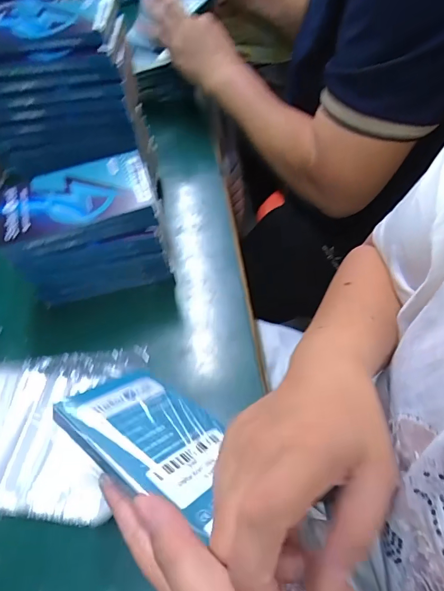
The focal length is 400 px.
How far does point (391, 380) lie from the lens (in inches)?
10.82

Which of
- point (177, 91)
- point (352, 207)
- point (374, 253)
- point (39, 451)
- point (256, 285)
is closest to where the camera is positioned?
point (39, 451)

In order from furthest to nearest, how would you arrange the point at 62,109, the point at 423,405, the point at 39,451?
the point at 62,109
the point at 39,451
the point at 423,405

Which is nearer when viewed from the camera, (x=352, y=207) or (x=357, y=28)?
(x=357, y=28)

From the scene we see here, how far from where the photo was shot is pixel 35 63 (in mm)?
358

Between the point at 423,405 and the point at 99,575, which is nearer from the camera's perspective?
the point at 423,405

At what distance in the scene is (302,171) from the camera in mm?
460

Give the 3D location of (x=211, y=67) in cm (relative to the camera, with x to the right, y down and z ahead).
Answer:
(-1.4, -30.0, 53.3)

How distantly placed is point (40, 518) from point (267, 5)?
71.7 cm

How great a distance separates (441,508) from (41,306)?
14.63 inches

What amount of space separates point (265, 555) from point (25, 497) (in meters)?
0.233

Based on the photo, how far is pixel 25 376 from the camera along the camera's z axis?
360 mm

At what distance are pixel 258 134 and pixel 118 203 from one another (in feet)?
0.752

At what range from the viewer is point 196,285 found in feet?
1.352

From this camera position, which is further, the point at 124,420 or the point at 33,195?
the point at 33,195

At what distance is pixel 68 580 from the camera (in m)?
0.268

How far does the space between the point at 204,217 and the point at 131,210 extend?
145mm

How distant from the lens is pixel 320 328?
0.887 ft

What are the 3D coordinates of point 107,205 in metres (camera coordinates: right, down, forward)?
(-0.097, -0.077, 0.340)

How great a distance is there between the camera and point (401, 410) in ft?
0.835

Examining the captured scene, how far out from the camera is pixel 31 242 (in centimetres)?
33.5

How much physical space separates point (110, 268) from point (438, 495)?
0.313 metres

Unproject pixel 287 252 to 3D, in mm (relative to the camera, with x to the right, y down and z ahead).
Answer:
(111, -73, 686)
